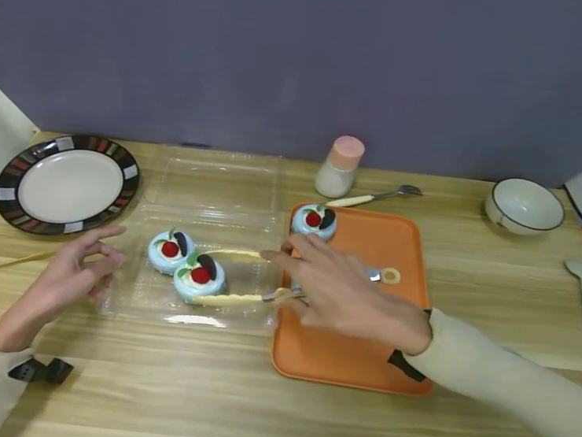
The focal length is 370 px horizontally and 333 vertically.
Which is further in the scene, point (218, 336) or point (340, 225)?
point (340, 225)

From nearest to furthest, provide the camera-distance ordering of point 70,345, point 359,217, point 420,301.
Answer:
point 70,345
point 420,301
point 359,217

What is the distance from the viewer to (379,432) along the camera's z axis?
0.451m

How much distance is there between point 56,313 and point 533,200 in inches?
29.85

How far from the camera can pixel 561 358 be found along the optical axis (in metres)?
0.552

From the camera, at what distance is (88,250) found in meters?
0.452

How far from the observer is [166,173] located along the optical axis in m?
0.616

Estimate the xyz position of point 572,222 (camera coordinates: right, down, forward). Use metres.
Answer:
(0.494, 0.008, 0.707)

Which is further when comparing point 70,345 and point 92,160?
point 92,160

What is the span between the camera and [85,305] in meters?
0.485

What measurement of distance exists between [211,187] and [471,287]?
17.76 inches

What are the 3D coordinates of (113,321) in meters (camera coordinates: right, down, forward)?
(-0.243, 0.157, 0.478)

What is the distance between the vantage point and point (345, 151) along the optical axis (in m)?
0.579

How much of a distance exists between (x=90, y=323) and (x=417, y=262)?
489 mm

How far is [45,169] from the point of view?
552 mm

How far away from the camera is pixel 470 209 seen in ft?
2.289

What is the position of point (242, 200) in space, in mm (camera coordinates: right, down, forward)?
(-83, -34, 622)

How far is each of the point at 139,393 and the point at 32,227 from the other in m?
0.316

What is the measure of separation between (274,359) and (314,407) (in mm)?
78

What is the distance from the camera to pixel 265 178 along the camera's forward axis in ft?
2.106

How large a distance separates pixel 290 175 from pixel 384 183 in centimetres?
16.7

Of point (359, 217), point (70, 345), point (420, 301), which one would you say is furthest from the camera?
point (359, 217)
